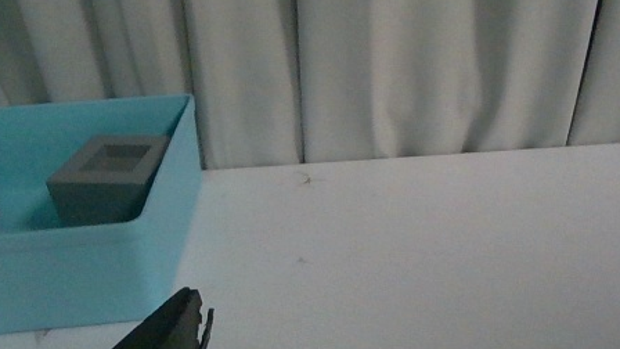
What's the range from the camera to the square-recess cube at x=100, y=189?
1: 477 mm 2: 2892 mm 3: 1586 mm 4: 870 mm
1
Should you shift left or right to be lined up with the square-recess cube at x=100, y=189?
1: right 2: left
2
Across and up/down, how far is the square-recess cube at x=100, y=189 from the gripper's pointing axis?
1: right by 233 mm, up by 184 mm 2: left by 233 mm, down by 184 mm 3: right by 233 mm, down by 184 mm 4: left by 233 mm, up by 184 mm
2
